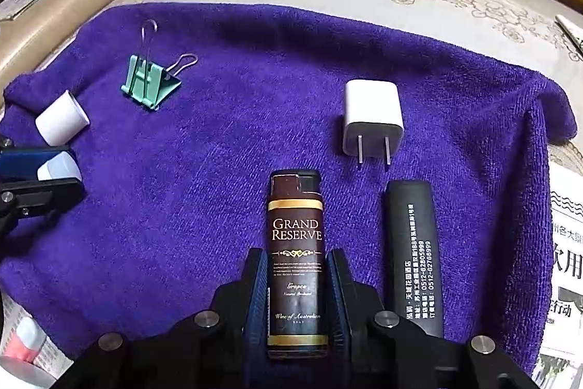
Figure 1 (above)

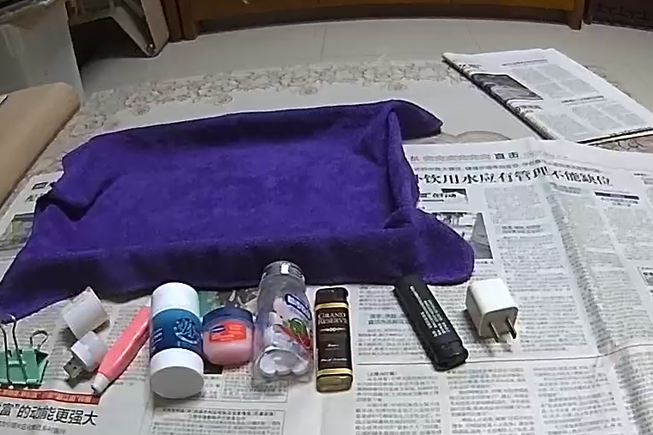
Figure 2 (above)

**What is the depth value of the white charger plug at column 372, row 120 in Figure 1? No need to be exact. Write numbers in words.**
Thirteen centimetres

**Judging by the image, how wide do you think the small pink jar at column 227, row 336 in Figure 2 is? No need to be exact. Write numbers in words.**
Four centimetres

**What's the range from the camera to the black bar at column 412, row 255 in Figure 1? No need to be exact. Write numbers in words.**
Twelve centimetres

